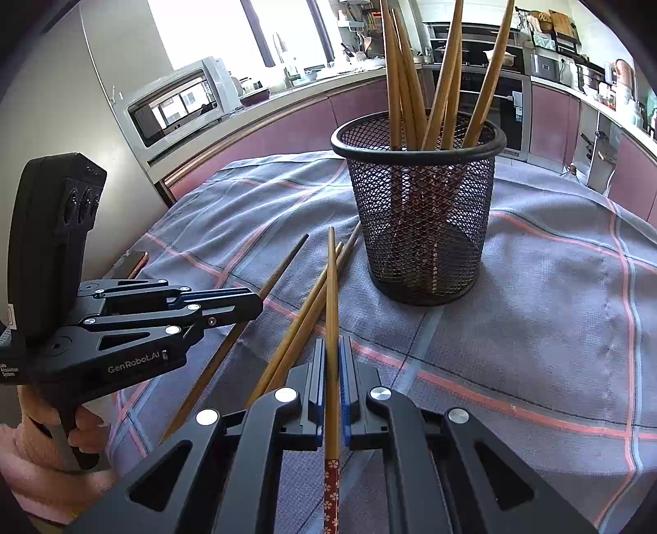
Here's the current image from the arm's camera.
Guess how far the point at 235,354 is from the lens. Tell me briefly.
Estimated at 16.2 cm.
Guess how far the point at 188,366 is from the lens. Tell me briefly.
Estimated at 16.3 cm.
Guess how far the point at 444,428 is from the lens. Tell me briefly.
Estimated at 6.2 cm.
